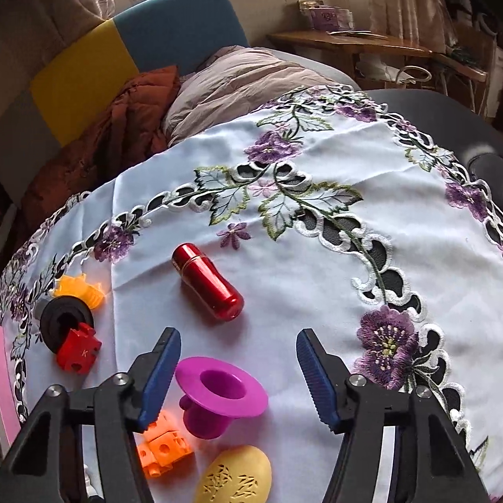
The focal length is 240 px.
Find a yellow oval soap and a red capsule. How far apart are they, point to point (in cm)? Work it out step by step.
Yellow oval soap: pixel (239, 473), depth ≈ 9.7 cm
Red capsule: pixel (224, 301), depth ≈ 16.0 cm
Gap in the image plane ≈ 9.3 cm
Depth gap = 16.0 - 9.7 = 6.3 cm
Total distance = √(gap in the image plane² + depth gap²) = √(9.3² + 6.3²) = 11.2 cm
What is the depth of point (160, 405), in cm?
7.9
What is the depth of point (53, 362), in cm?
19.4
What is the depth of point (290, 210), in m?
0.201
